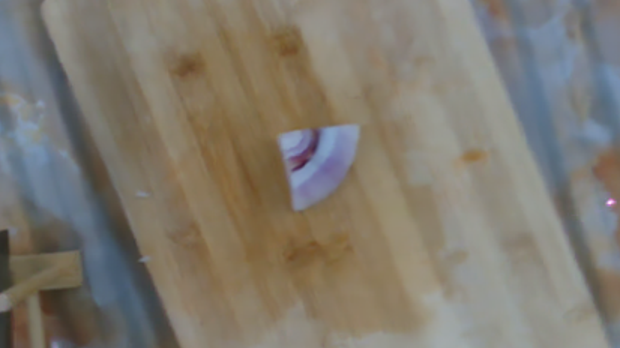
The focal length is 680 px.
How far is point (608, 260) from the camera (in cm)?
41.9
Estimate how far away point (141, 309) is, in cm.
42.6
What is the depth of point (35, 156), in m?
0.424
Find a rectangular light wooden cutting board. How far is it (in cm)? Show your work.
Pixel: (401, 291)
Edge pixels: (148, 261), (511, 110)
Apparent size = √((511 − 148)² + (261 − 110)²) = 393 px
Actual size ≈ 23.4 cm
Depth = focal length × actual size / apparent size = 680 × 23.4 / 393 = 40.5 cm
